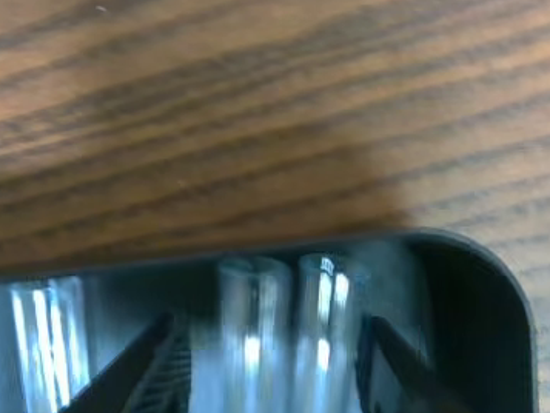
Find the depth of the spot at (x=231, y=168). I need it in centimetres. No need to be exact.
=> around 14 cm
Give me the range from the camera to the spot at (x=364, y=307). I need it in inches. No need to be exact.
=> around 5 in
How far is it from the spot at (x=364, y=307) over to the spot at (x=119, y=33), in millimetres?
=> around 99 mm
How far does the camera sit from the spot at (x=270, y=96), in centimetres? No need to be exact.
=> around 13 cm
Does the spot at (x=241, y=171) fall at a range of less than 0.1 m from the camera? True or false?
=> false
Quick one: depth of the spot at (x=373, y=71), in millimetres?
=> around 133 mm
